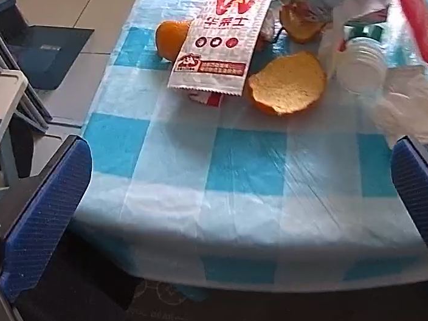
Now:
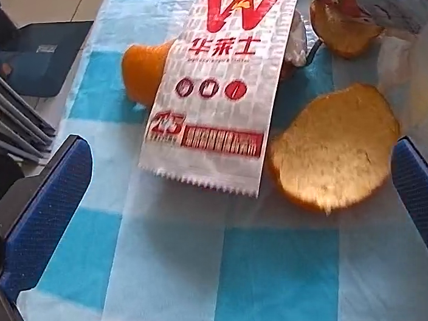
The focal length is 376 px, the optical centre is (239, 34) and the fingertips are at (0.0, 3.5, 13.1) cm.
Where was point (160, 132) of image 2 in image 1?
[184, 65]
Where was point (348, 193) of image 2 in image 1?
[293, 108]
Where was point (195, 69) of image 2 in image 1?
[208, 32]
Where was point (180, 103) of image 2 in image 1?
[197, 49]
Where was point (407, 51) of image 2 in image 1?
[332, 35]
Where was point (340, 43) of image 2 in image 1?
[296, 33]
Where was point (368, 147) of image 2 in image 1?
[307, 87]
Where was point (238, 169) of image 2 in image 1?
[230, 82]
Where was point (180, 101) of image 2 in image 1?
[197, 49]
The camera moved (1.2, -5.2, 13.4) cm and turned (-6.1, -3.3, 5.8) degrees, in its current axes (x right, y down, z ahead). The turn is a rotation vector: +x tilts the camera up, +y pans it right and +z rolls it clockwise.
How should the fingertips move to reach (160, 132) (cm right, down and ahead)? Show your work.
In image 1: (184, 65)
Lens distortion: small
Corrected for the turn = (184, 65) rotated by (6.1, 3.3, -5.8) degrees = (207, 29)
Parallax in y = 29 − 132 = -103 px
Pixels from centre = 29 − 34 = -5 px
Depth = (focal length × move down − pixels from centre × move ahead) / parallax = (376 × (-5.2) − (-5) × 13.4) / (-103) = (-1955.2 − (-67)) / (-103) = -1888.2 / (-103) = 18.3 cm
Right of the camera ≈ -4.0 cm
Down from the camera ≈ 4.9 cm
Offset = (right, down, depth) − fingertips = (-4.0, 4.9, 18.3) − (0.0, 3.5, 13.1) = (-4.0, 1.4, 5.2) cm
Would the fingertips close on that exact spot? no
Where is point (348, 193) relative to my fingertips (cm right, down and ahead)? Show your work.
In image 1: (293, 108)
Lens distortion: too large to triangulate
Depth by eye ≈ 15.3 cm
Right of the camera ≈ 4.9 cm
Down from the camera ≈ 7.1 cm
Offset = (right, down, depth) − fingertips = (4.9, 7.1, 15.3) − (0.0, 3.5, 13.1) = (4.9, 3.6, 2.2) cm
Would the fingertips close on that exact spot? no
